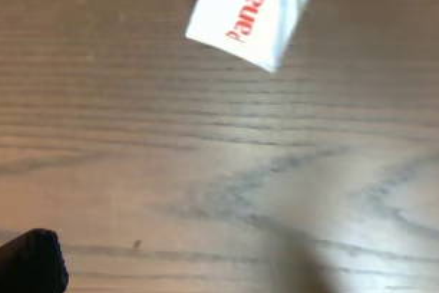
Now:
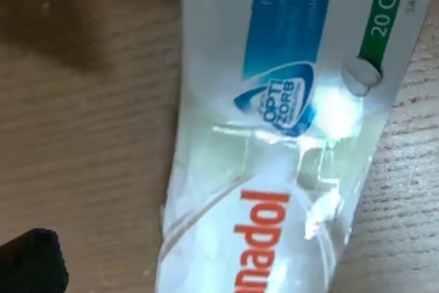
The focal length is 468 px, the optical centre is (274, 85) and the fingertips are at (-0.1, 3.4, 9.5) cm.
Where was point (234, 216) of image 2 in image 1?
out of view
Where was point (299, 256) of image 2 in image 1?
[276, 5]
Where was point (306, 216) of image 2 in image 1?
out of view
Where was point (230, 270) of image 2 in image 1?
[238, 5]
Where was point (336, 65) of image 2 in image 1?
out of view
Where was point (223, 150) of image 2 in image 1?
out of view
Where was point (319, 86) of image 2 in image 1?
out of view
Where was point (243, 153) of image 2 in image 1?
out of view
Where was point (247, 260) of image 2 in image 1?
out of view
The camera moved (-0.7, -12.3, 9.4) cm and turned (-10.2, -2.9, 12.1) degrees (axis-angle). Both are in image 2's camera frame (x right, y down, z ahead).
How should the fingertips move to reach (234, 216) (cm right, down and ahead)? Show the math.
Same point in image 1: out of view, so can't triangulate
Depth by eye ≈ 11.2 cm
Right of the camera = (x - centre x) · depth / focal length = (234 - 274) · 11.2 / 468 = -1.0 cm
Down from the camera = (y - centre y) · depth / focal length = (216 - 85) · 11.2 / 468 = 3.1 cm
Offset = (right, down, depth) - fingertips = (-1.0, 3.1, 11.2) - (-0.1, 3.4, 9.5) = (-0.9, -0.3, 1.7) cm
Between the fingers? no
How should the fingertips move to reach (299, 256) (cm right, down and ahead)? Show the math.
Same point in image 1: (276, 5)
Lens distortion: small
Corrected for the turn = (276, 5) rotated by (10.2, 2.9, -12.1) degrees = (274, -85)
Parallax in y = -85 - 256 = -341 px
Pixels from centre = -85 - 85 = -170 px
Depth = (focal length · move down - pixels from centre · move ahead) / parallax = (468 · (-12.3) - (-170) · 9.4) / (-341) = (-5756.4 - (-1598)) / (-341) = -4158.4 / (-341) = 12.2 cm
Right of the camera = (x - centre x) · depth / focal length = (299 - 274) · 12.2 / 468 = 0.7 cm
Down from the camera = (y - centre y) · depth / focal length = (256 - 85) · 12.2 / 468 = 4.5 cm
Offset = (right, down, depth) - fingertips = (0.7, 4.5, 12.2) - (-0.1, 3.4, 9.5) = (0.8, 1.1, 2.7) cm
Between the fingers? no
